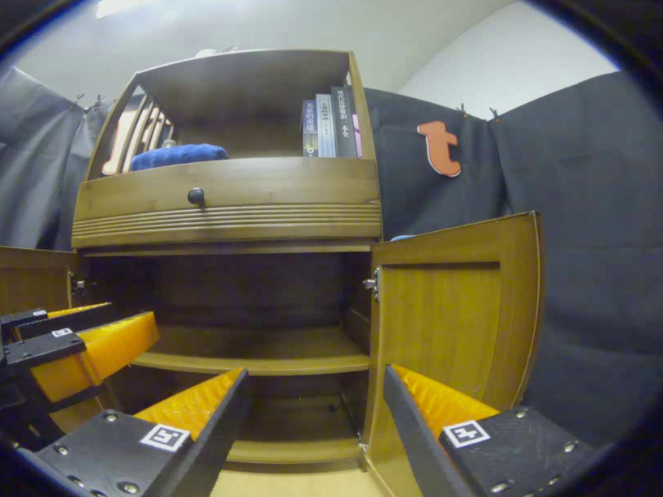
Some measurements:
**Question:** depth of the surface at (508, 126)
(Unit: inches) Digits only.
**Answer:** 36.3

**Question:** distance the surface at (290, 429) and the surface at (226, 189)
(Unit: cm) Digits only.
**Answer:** 61.6

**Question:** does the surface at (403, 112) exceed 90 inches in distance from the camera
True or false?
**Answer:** false

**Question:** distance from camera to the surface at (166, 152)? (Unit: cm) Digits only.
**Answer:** 38.9

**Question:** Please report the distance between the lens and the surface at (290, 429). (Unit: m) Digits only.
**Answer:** 0.478

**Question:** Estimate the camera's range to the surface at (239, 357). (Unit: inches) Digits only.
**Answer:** 15.9

